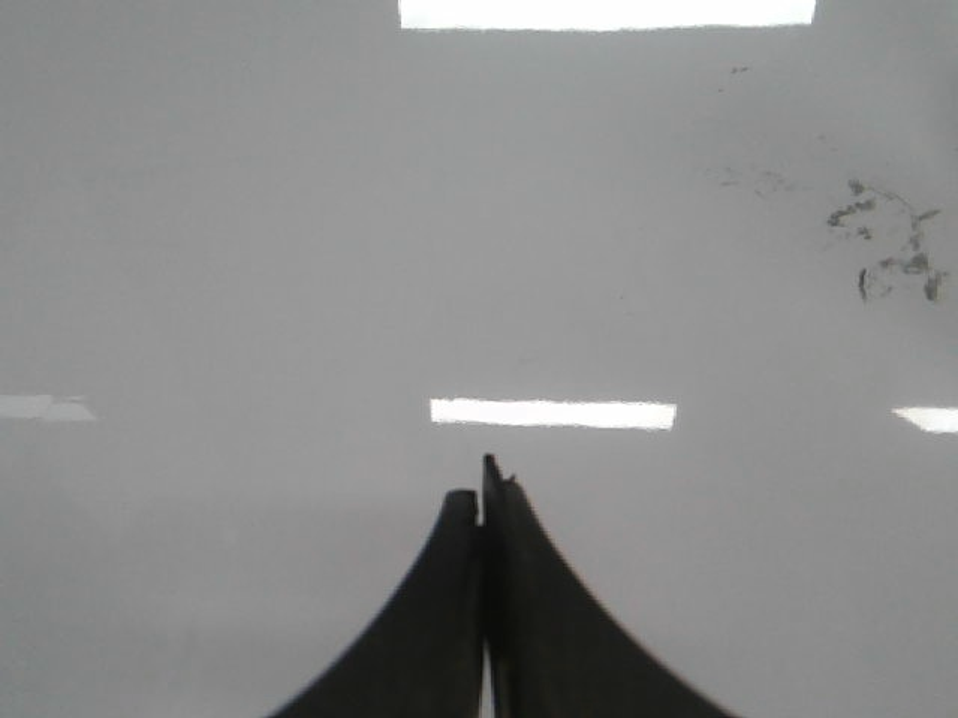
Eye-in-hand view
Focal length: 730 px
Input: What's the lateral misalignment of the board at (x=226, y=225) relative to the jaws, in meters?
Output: Left by 0.117 meters.
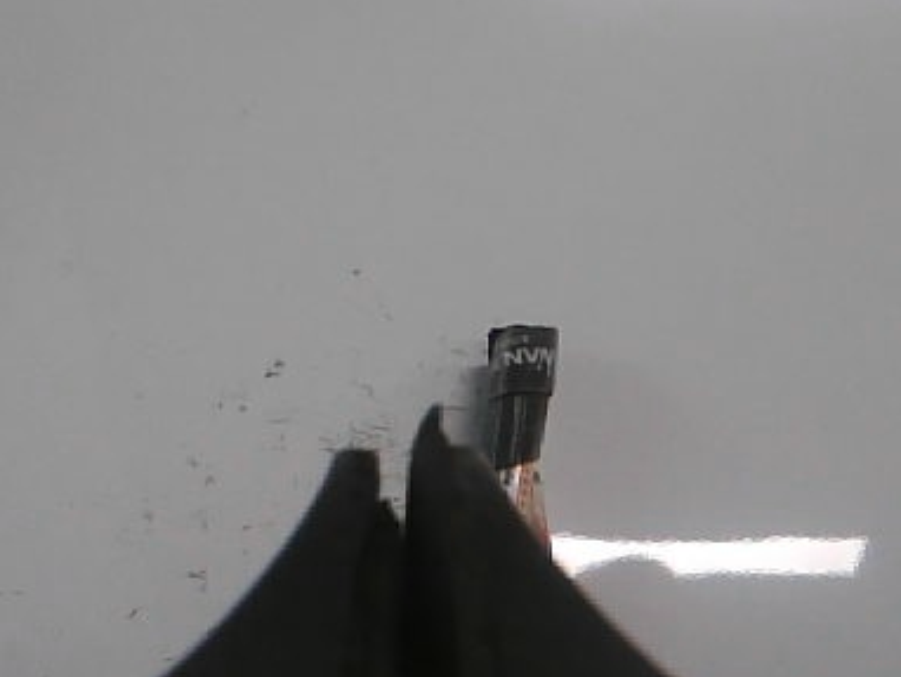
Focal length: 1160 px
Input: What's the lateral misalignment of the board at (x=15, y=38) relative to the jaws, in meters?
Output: Left by 0.132 meters.
